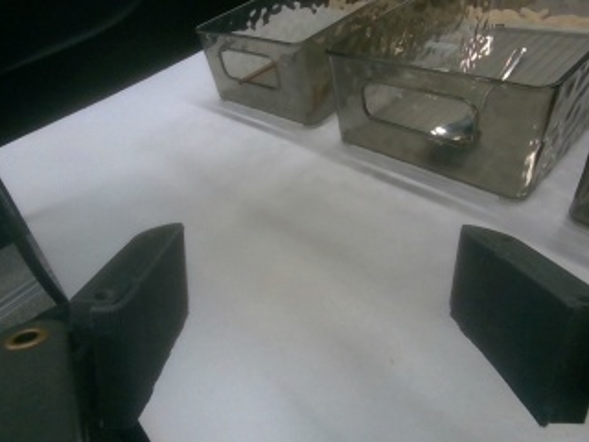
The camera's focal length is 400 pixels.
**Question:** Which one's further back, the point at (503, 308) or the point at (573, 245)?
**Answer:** the point at (573, 245)

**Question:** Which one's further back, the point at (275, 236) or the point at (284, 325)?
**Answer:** the point at (275, 236)

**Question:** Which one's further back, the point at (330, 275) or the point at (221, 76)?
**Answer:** the point at (221, 76)

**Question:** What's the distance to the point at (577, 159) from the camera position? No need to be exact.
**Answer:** 268 mm

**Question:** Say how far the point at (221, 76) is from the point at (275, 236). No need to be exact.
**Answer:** 228 mm

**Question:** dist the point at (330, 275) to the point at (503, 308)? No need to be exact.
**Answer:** 154 mm

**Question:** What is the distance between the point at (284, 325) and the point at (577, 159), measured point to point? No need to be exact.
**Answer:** 221 mm

